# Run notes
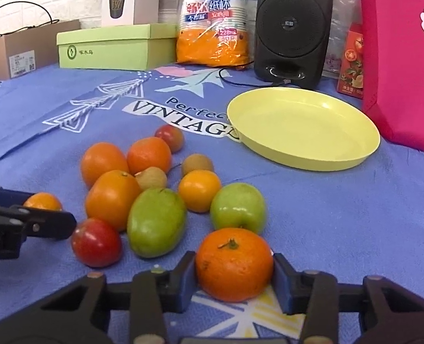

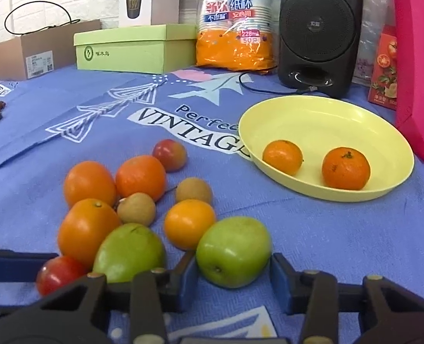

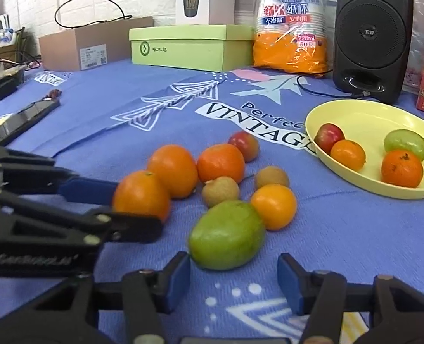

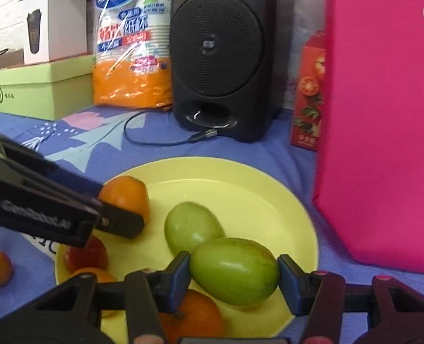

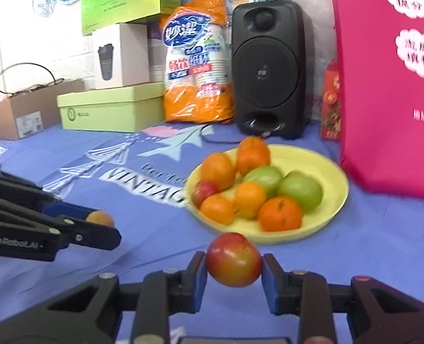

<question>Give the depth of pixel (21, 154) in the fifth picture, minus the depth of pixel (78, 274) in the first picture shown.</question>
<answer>40.1 cm.</answer>
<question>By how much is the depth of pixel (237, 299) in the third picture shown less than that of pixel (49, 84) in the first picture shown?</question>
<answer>35.6 cm.</answer>
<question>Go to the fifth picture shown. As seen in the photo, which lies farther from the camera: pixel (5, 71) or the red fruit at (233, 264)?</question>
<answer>Pixel (5, 71).</answer>
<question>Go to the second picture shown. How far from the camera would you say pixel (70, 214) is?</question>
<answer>16.2 cm.</answer>
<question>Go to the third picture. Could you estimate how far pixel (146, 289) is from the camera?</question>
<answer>8.1 cm.</answer>
